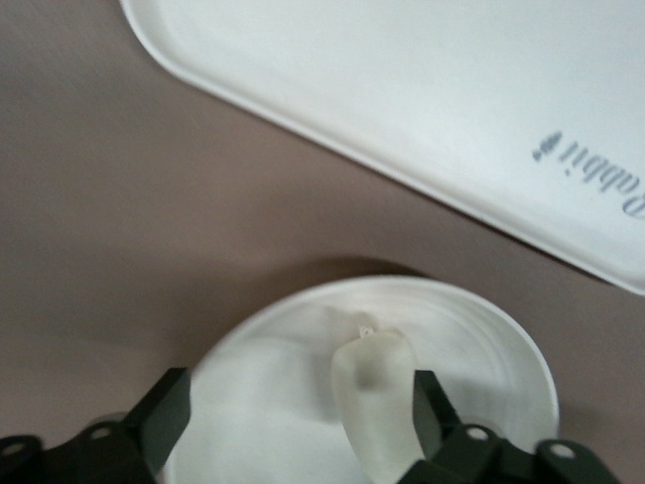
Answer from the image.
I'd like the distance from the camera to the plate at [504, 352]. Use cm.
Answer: 19.7 cm.
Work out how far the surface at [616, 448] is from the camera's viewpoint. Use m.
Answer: 0.239 m.
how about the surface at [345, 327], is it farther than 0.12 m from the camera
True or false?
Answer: True.
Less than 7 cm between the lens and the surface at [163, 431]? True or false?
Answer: False.
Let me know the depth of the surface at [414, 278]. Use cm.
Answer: 17.8 cm.
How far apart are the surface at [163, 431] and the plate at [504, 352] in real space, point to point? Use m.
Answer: 0.160 m.
